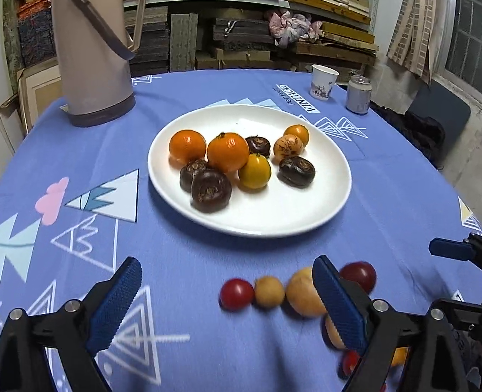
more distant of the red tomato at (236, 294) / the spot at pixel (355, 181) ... the spot at pixel (355, 181)
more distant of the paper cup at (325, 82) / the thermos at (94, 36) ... the paper cup
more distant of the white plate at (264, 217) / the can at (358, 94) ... the can
